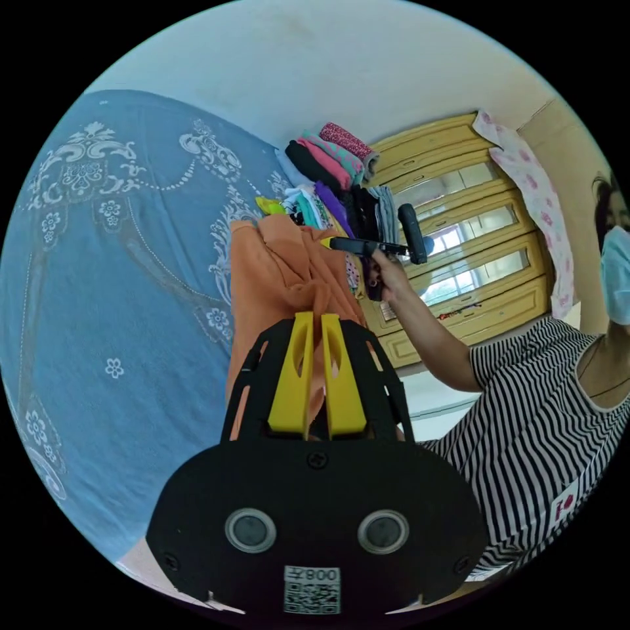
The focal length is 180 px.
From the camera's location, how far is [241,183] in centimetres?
51.7

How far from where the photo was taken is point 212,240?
1.187ft

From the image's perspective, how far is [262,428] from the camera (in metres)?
0.06

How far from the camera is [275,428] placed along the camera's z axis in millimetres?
62

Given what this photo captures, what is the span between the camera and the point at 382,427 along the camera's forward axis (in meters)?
0.06

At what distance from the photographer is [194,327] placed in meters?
0.28

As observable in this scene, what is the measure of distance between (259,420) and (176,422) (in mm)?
254

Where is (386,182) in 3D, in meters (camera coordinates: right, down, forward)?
(0.645, -1.329, 1.398)

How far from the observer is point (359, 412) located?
2.66 inches

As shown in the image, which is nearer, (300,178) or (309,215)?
(309,215)

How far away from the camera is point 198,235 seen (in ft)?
1.08

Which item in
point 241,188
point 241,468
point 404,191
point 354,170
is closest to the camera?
point 241,468

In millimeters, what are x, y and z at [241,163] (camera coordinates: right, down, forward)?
(-316, -651, 556)

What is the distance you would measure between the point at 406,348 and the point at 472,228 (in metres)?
1.45

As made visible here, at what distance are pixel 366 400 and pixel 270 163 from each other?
1216mm

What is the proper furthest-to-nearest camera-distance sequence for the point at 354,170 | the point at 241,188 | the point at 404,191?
the point at 404,191 → the point at 354,170 → the point at 241,188

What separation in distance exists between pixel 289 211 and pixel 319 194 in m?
0.13

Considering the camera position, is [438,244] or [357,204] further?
[438,244]

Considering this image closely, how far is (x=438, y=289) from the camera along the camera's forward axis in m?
1.63

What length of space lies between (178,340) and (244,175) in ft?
2.20

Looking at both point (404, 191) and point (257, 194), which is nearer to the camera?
point (257, 194)

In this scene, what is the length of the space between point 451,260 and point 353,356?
1989 mm

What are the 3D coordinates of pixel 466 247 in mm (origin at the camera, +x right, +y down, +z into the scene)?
(1448, -729, 1370)
